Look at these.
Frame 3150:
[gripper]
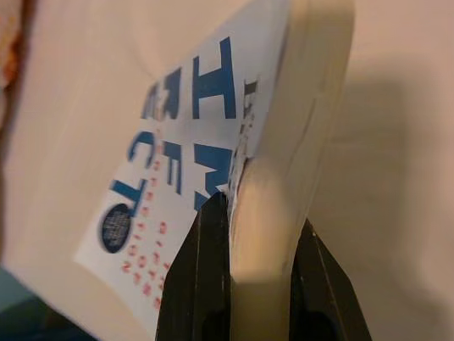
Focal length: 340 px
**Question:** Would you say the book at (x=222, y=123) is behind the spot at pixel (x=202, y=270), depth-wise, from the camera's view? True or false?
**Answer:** true

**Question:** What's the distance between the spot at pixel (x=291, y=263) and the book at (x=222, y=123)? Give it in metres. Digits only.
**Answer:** 0.067

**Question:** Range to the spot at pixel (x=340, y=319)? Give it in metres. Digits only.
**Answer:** 0.065

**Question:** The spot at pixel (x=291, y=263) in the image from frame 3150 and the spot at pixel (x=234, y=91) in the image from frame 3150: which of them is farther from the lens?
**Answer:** spot at pixel (x=234, y=91) in the image from frame 3150

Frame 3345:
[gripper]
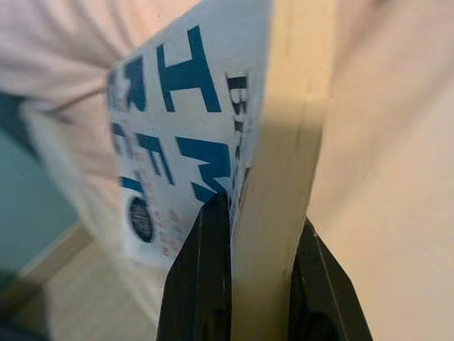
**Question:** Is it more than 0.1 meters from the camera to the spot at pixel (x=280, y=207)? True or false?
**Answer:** false

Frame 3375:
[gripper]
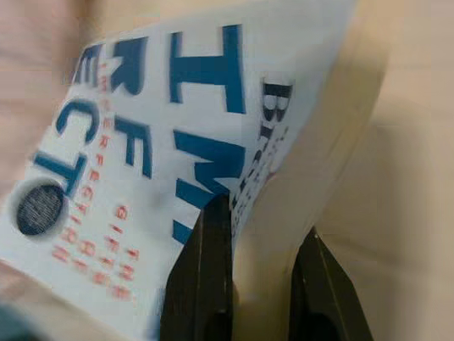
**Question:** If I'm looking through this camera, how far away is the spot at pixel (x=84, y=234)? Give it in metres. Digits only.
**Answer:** 0.132

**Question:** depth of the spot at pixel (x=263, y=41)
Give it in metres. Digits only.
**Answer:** 0.095

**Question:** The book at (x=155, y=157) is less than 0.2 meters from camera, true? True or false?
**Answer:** true

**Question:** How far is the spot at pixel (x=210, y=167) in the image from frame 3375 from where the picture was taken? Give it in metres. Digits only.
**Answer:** 0.107

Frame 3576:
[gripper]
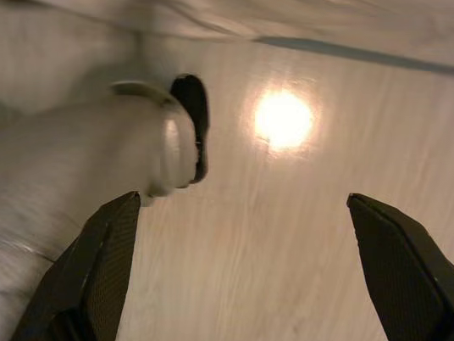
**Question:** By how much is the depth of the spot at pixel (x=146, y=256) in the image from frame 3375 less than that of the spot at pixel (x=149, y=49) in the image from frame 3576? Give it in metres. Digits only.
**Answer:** 0.434

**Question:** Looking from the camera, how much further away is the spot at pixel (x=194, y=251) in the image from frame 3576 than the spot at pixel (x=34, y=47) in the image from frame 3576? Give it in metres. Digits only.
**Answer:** 0.127

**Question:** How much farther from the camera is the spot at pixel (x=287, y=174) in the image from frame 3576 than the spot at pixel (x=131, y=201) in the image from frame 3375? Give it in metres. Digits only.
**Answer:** 0.510

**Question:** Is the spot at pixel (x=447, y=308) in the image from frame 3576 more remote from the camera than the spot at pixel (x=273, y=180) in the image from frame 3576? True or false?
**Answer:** false

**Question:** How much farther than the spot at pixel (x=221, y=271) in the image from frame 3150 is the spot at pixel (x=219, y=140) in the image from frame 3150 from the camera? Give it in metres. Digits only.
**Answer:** 0.058

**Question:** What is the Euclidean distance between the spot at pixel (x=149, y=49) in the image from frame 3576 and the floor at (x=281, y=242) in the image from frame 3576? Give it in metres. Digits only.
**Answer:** 0.427

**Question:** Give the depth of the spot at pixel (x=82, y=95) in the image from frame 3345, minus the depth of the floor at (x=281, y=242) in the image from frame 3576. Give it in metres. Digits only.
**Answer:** -0.393

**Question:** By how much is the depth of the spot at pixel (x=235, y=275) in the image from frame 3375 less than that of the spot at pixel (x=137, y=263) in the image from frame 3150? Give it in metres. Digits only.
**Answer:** 0.108

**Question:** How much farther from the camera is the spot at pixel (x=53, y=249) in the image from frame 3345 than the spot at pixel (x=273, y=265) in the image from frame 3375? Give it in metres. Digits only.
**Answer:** 0.771

